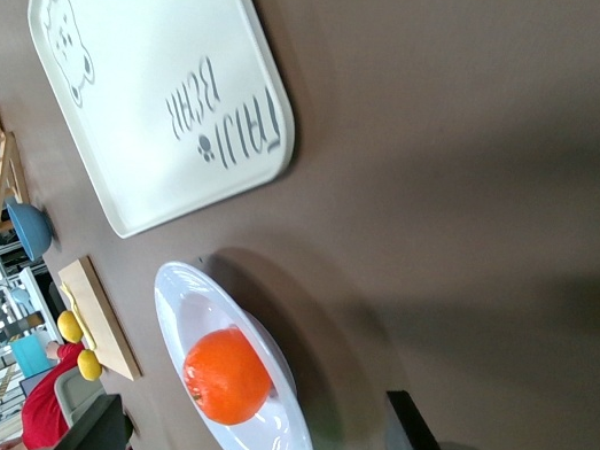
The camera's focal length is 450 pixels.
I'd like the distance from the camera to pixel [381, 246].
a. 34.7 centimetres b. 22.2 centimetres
b.
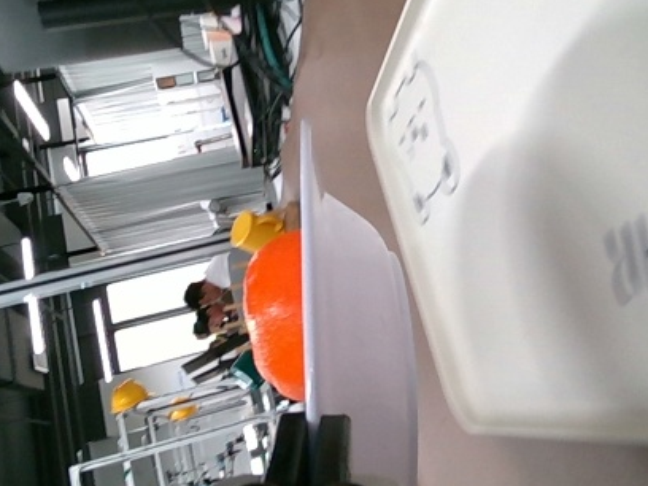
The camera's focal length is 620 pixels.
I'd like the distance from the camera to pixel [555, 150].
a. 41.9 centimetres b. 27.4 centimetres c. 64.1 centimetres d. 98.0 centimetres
b.
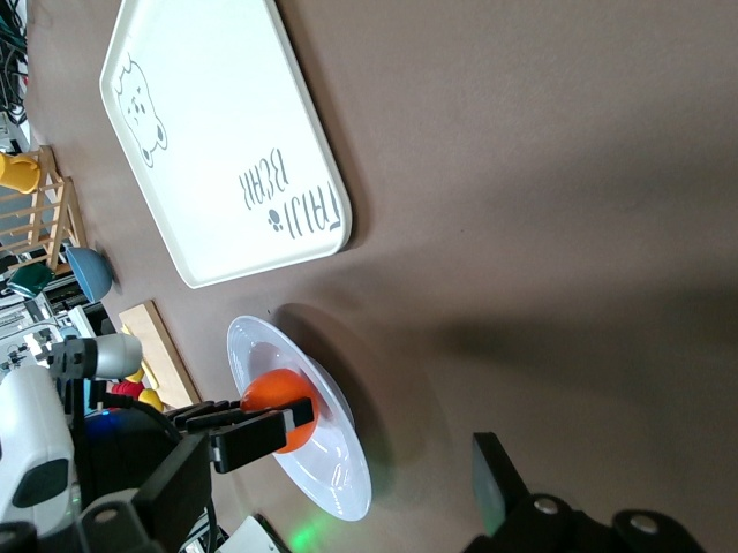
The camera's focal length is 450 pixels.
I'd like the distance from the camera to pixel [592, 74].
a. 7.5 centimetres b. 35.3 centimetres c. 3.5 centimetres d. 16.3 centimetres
d.
